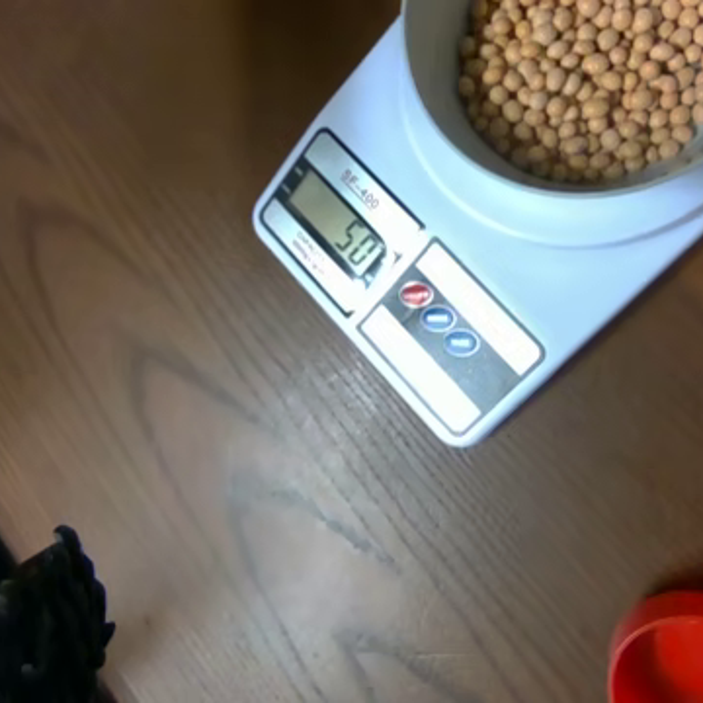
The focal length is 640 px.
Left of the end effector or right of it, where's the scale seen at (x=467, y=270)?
Right.
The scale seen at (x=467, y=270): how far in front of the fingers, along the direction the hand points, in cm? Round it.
Roughly 18 cm.
